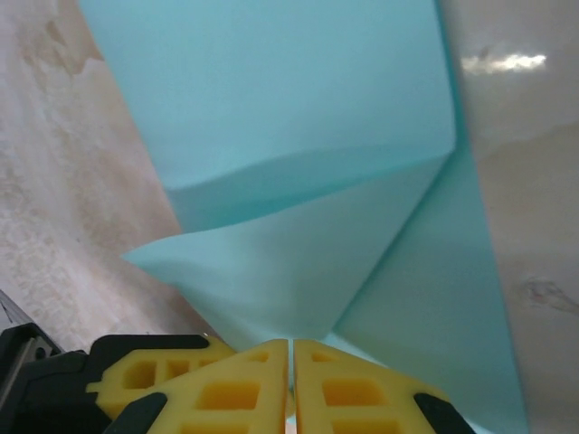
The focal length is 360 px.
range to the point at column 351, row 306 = 9.2 centimetres
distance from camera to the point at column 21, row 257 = 34.1 centimetres
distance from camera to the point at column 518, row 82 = 5.3 centimetres
